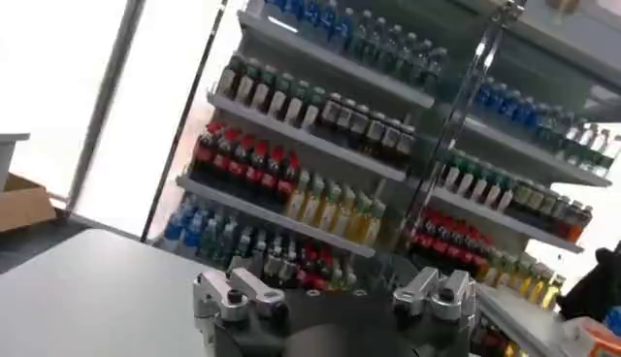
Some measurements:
How much distance separates the camera from pixel [479, 63]? Measure in metres. Number only.
1.23
From the camera, how far is the stocked bottle shelves at pixel [320, 126]? Measure in metres. Number only.
1.37
What's the depth of pixel [6, 106] in this frame? Measure in metres. Number only.
1.78
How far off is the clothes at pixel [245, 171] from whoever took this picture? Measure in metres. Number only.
not found
